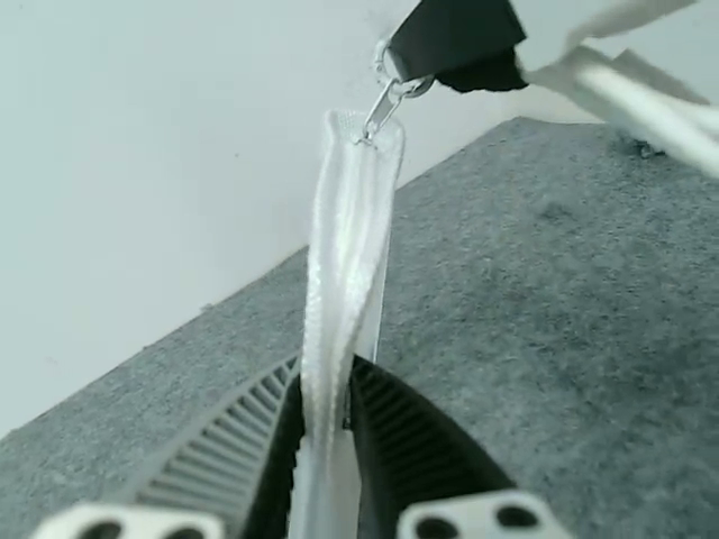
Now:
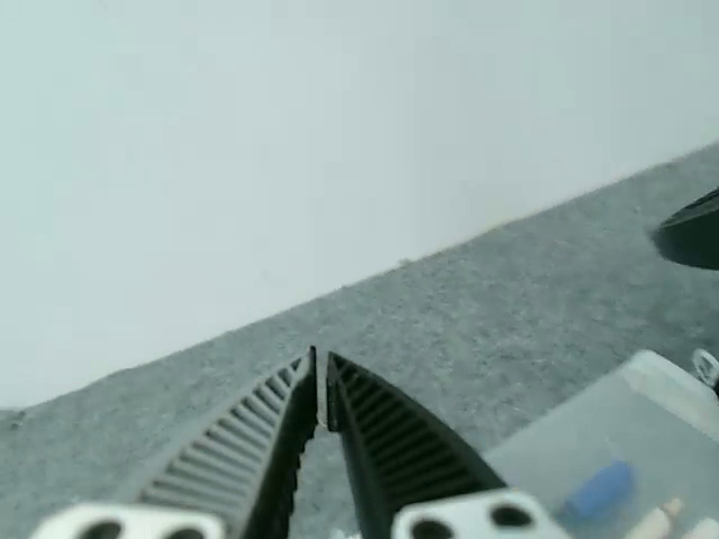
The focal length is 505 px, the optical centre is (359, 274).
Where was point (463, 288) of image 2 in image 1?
[264, 320]
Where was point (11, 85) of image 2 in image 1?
out of view
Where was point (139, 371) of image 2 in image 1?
out of view
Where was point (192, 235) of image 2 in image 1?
out of view
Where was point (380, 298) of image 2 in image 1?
[183, 350]
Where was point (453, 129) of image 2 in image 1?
[223, 171]
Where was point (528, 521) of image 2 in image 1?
on the gripper
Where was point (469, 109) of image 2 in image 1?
[234, 150]
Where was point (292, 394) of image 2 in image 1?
on the gripper
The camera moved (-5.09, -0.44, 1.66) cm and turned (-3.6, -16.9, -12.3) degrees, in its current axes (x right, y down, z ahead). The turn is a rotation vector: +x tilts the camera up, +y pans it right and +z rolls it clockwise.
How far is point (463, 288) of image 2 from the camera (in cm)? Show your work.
Match in image 1: (264, 320)
Lens distortion: small
Without the rotation = (264, 320) rotated by (3.6, 16.9, 12.3) degrees = (409, 283)
Disparity in x = 409 - 463 = -54 px
Pixels from centre = 409 - 359 = 50 px
Depth = (focal length * move right - pixels from centre * move ahead) / disparity = (505 * (-5.09) - 50 * 1.66) / (-54) = (-2570.45 - 83) / (-54) = -2653.45 / (-54) = 49.1 cm
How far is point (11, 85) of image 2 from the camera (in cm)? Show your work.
Match in image 1: out of view, so can't triangulate
Depth by eye ≈ 39.0 cm
